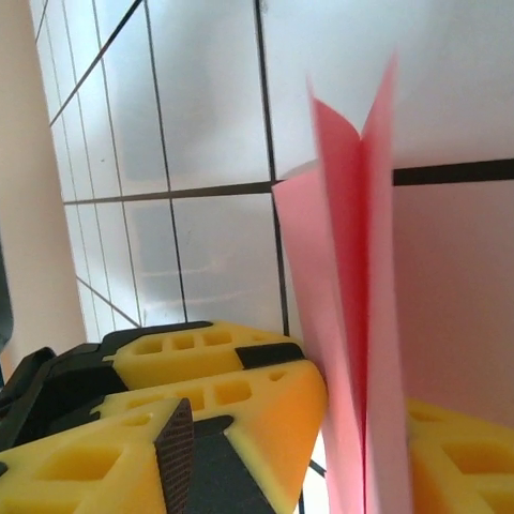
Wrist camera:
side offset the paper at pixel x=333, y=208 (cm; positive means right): 1.3
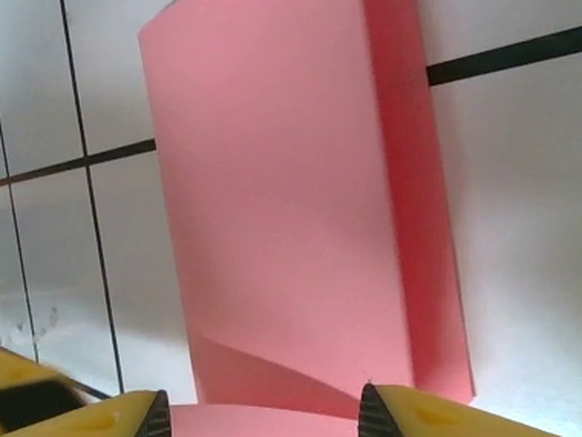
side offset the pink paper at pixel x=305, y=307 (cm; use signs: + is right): 1.1
